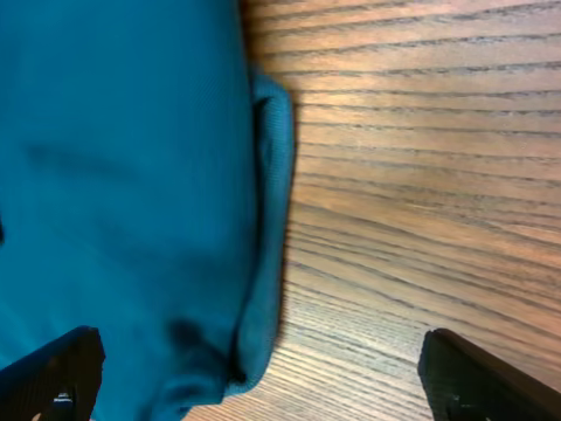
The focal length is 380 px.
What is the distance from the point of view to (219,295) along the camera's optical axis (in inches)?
7.30

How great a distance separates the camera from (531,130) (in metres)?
0.144

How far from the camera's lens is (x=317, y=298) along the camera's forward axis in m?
0.190

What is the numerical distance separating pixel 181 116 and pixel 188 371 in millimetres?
128

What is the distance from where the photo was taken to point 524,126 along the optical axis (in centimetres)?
14.5

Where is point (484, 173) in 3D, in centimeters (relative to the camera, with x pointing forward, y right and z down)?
(15.3, 8.0, -1.5)

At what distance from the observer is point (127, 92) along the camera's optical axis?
166 millimetres

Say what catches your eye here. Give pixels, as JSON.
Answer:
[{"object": "fabric", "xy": [89, 176]}]

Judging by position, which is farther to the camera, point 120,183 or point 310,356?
point 310,356

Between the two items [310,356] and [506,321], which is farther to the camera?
[310,356]

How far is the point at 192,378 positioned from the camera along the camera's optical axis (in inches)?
7.64

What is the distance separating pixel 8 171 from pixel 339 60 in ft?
0.584

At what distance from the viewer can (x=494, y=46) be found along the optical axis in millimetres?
142

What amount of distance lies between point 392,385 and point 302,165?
0.115 metres

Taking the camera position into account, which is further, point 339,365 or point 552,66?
point 339,365

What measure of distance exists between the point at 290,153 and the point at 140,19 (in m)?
0.087

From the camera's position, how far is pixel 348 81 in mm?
161

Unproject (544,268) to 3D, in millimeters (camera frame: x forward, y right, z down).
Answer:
(154, 103, 23)
